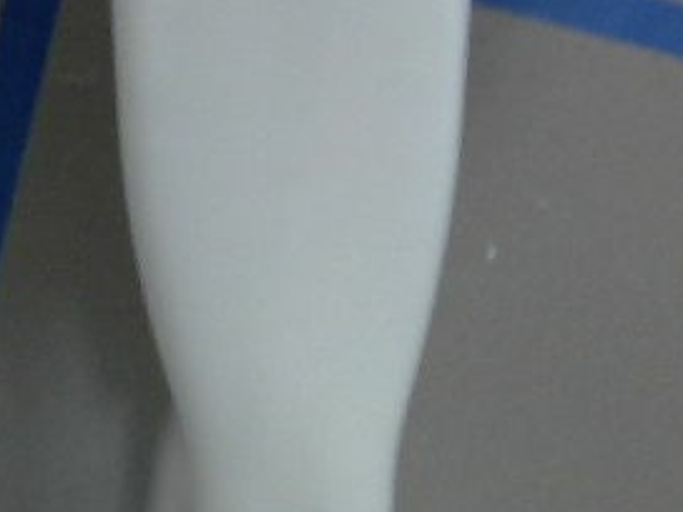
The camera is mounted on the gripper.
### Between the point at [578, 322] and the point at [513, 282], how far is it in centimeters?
The distance is about 1.6 cm.

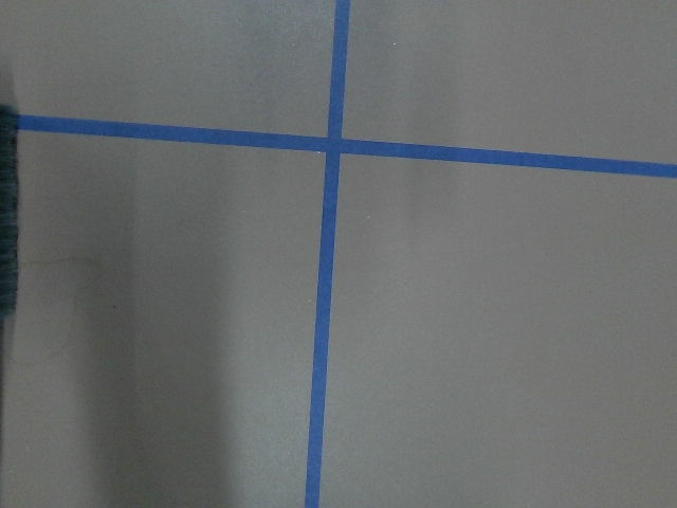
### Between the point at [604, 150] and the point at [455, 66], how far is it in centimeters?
The distance is about 12.5 cm.

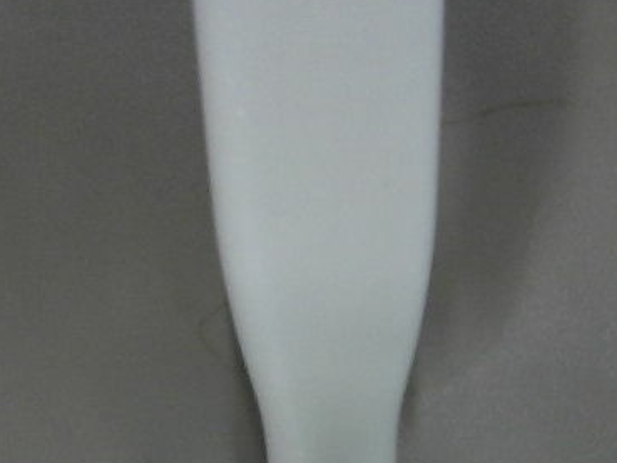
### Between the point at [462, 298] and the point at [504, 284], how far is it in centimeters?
The distance is about 1.1 cm.

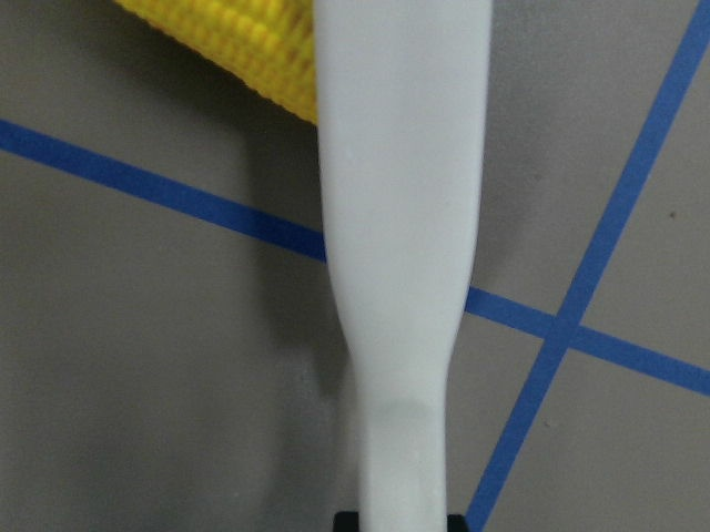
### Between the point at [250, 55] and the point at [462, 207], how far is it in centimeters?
The distance is about 6.7 cm.

